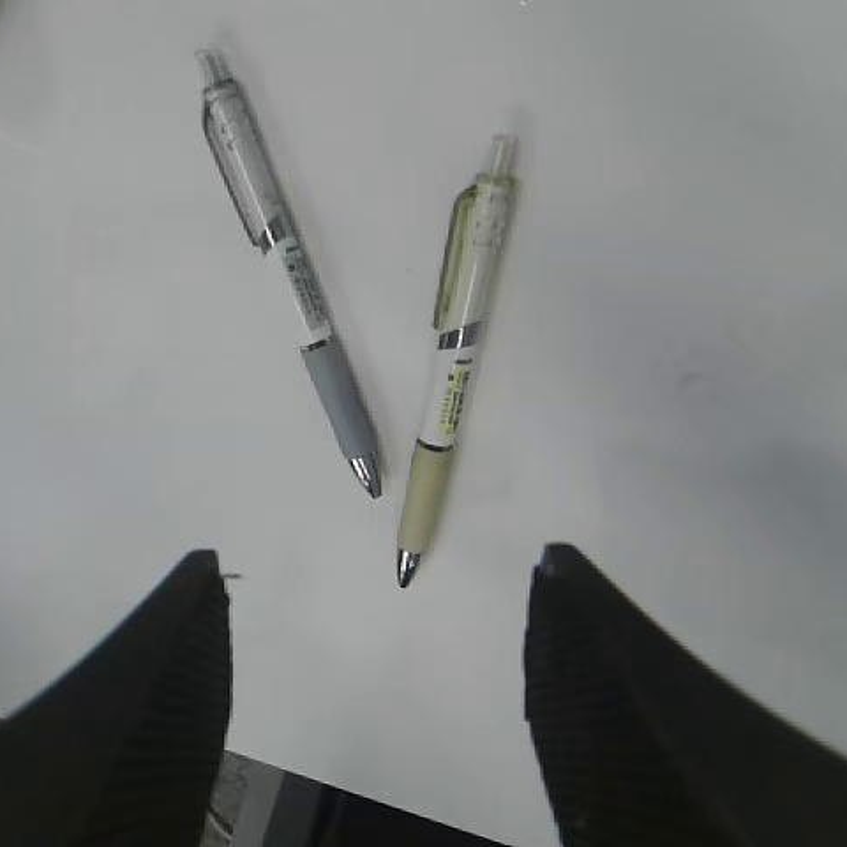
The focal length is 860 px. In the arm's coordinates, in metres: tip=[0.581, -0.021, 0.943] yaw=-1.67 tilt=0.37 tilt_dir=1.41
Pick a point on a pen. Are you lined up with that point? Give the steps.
Pen: pixel (226, 113)
Going straight down, the gripper lands at: (550, 285)
Gap right in the image ≈ -0.101 m
Gap up in the image ≈ 0.044 m
Image right, in the arm's axes = (cos(yaw), sin(yaw)) = (cos(-1.67), sin(-1.67)) = (-0.099, -0.995)
Image up, in the arm's axes = (-sin(yaw), cos(yaw)) = (0.995, -0.099)
Move = gap right × image right + gap up × image up = -0.101 × (-0.099, -0.995) + 0.044 × (0.995, -0.099) = (0.054, 0.096) m
Target = tip + move = (0.581, -0.021) + (0.054, 0.096) = (0.635, 0.075) m
Distance to move = √(0.054² + 0.096²) = 0.110 m
Lined up (within 0.02 m)? 0.110 ≥ 0.02, so no
